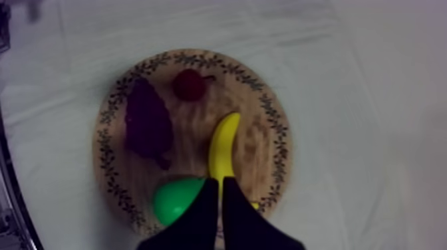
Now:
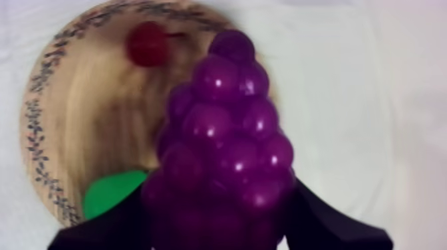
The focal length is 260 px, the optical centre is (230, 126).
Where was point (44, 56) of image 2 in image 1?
[110, 96]
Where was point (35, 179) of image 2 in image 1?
[107, 191]
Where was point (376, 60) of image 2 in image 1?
[357, 77]
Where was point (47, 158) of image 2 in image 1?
[117, 173]
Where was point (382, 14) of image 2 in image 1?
[358, 39]
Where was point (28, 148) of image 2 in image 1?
[101, 166]
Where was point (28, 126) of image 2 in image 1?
[100, 149]
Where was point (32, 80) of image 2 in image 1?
[101, 114]
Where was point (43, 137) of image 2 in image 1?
[113, 157]
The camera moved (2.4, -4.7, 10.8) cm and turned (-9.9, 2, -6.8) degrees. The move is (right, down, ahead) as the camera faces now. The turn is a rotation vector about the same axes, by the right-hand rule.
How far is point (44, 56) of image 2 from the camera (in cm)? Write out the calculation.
Same point in image 1: (110, 96)
Lens distortion: too large to triangulate
Depth: about 22.4 cm
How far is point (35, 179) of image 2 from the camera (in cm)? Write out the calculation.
Same point in image 1: (107, 191)
Lens distortion: too large to triangulate
Depth: about 22.9 cm
